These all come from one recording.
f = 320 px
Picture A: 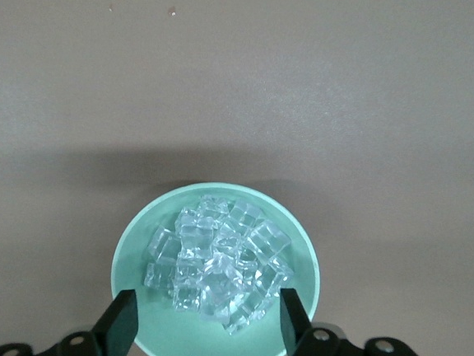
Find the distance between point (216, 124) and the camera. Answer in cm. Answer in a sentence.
I'd say 24.5 centimetres.
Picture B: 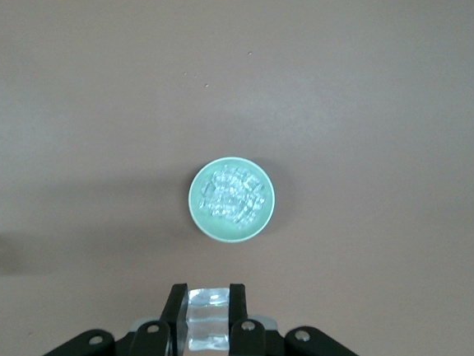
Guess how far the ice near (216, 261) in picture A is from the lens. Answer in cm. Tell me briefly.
Somewhere near 23.8 centimetres.
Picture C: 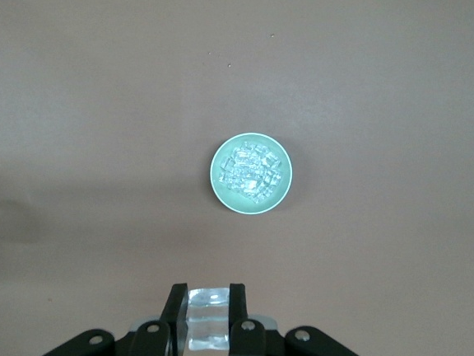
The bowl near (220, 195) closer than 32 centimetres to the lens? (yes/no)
no
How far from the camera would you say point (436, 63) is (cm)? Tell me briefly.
About 55.7 centimetres from the camera.
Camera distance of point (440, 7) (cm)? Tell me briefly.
Around 54.6 centimetres.
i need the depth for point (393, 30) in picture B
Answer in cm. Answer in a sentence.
It's roughly 52.0 centimetres from the lens.
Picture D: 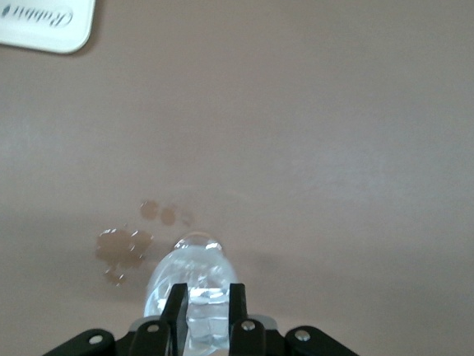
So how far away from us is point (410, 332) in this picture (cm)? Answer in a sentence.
It's 43.4 centimetres away.
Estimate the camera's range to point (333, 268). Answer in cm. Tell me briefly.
About 43.0 centimetres from the camera.
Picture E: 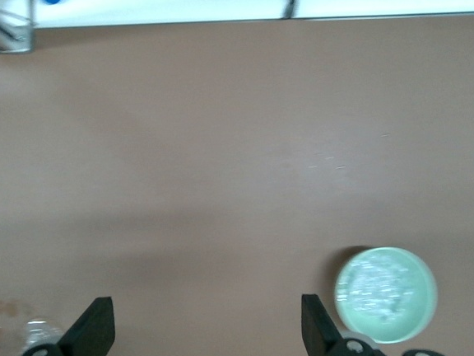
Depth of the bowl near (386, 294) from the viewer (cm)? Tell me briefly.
Roughly 47.8 centimetres.
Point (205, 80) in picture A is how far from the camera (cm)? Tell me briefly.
Depth: 24.1 centimetres.
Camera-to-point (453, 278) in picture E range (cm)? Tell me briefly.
Approximately 50.4 centimetres.
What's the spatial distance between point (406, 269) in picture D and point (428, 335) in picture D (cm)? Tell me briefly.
Close to 9.6 centimetres.
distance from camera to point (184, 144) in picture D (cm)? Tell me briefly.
41.9 centimetres, roughly.
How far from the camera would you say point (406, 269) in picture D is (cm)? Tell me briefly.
Maybe 43.7 centimetres.
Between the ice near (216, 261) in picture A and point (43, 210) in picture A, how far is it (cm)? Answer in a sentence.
My estimate is 14.7 centimetres.
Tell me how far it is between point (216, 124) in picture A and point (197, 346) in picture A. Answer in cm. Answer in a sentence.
They're about 16.9 centimetres apart.
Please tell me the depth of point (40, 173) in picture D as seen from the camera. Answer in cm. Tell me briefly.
Estimated at 40.3 centimetres.
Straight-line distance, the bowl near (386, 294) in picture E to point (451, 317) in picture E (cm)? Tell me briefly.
Roughly 12.3 centimetres in a straight line.
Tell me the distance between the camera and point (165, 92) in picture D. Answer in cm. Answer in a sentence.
The depth is 42.0 centimetres.
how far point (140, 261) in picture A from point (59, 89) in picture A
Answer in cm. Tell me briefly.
Around 14.5 centimetres, point to point.
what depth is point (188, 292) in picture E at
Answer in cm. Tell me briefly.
Roughly 49.6 centimetres.
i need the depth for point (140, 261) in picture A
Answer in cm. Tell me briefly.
23.1 centimetres.
